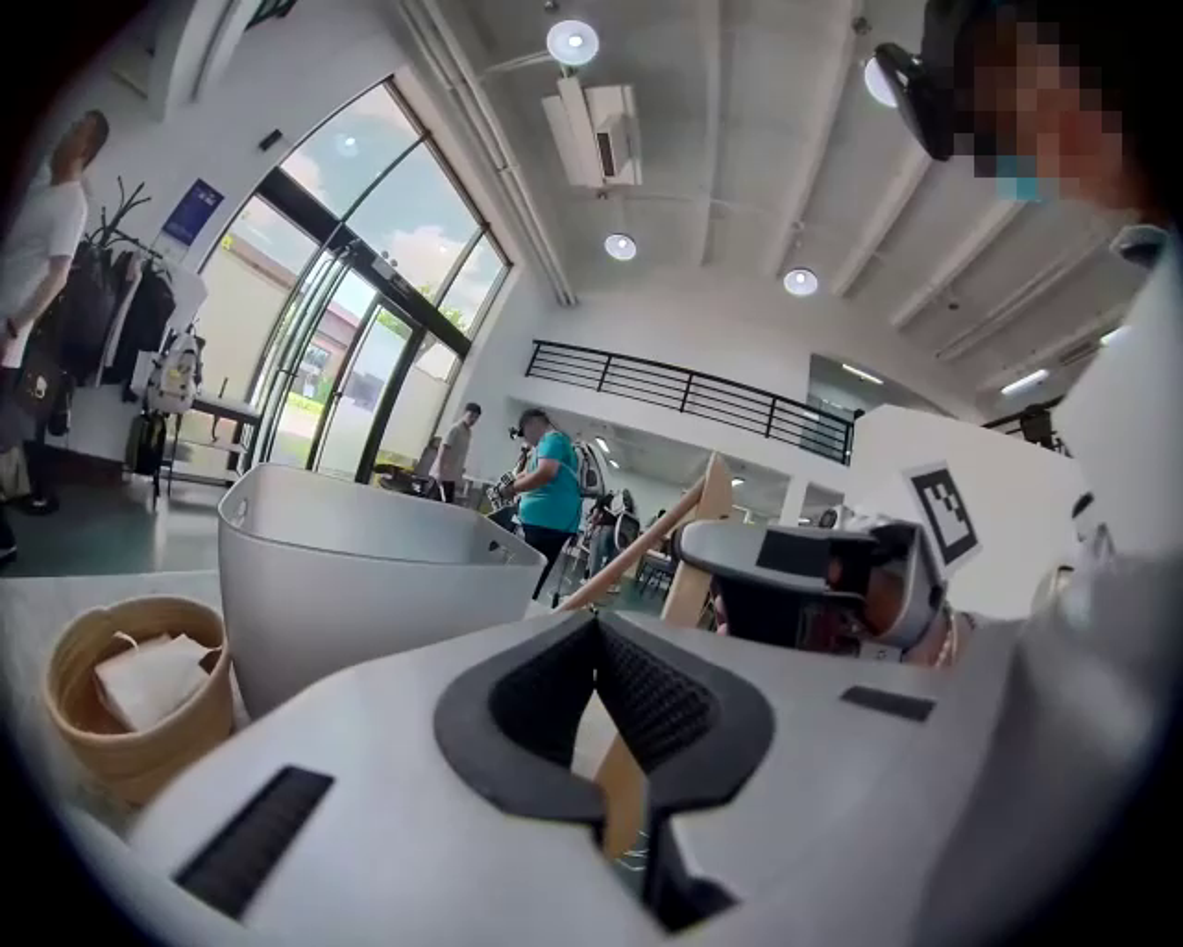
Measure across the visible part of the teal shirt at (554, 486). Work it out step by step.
Physical span ~ 60.7 cm
Edge pixels: (547, 526), (564, 436)
Apparent span = sqrt((564 - 547)**2 + (526 - 436)**2) = 92 px
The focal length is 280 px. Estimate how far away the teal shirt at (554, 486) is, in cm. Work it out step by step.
Depth = focal length * physical span / apparent span = 280 * 60.7 / 92 = 184.7 cm
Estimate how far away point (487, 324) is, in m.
4.122
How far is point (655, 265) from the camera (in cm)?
499.8
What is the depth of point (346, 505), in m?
0.345
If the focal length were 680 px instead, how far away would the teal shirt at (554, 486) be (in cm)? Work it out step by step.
Depth = focal length * physical span / apparent span = 680 * 60.7 / 92 = 448.7 cm
